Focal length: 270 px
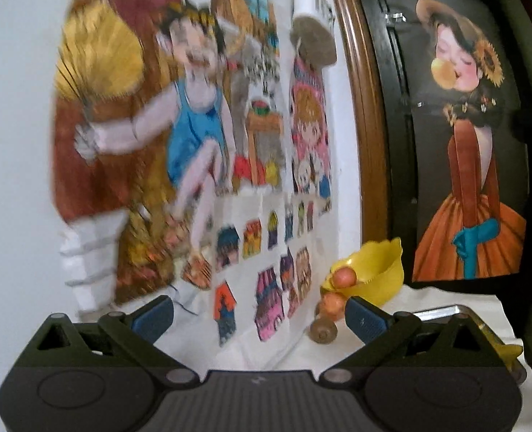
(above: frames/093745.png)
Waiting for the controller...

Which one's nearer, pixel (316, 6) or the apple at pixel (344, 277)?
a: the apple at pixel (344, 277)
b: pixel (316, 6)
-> b
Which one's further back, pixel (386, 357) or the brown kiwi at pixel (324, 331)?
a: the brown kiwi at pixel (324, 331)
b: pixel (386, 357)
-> a
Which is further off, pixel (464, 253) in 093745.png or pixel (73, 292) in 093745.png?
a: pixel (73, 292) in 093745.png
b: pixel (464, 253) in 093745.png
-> b
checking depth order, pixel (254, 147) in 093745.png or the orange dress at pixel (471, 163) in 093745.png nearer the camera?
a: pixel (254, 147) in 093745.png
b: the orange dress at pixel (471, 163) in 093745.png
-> a
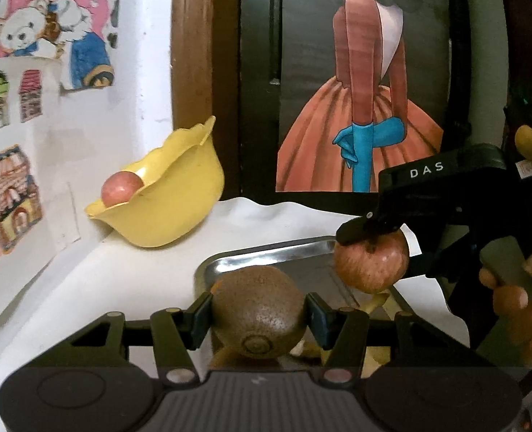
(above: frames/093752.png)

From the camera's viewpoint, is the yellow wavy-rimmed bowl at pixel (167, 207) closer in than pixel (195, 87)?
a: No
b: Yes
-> b
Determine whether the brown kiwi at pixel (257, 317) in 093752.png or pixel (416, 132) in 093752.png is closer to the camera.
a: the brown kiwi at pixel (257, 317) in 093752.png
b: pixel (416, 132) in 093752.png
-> a
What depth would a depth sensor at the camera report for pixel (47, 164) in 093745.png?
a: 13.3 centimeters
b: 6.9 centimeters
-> a
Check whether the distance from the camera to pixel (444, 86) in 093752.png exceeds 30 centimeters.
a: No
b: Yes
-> b
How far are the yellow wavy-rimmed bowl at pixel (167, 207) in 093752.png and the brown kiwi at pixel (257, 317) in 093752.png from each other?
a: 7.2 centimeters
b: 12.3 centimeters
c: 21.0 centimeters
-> c
